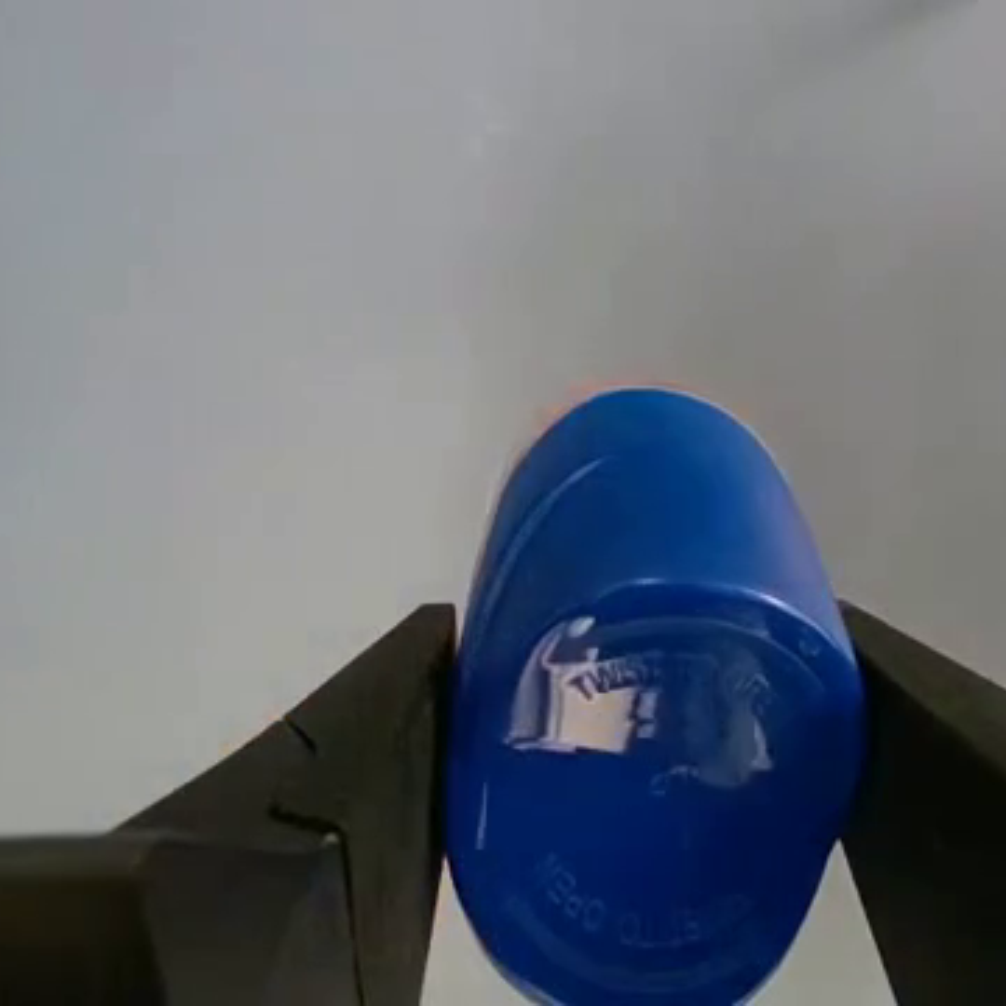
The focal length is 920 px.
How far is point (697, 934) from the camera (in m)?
0.084
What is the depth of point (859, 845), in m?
0.090
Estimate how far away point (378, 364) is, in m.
0.351
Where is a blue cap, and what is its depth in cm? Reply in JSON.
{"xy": [655, 697], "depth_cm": 7.9}
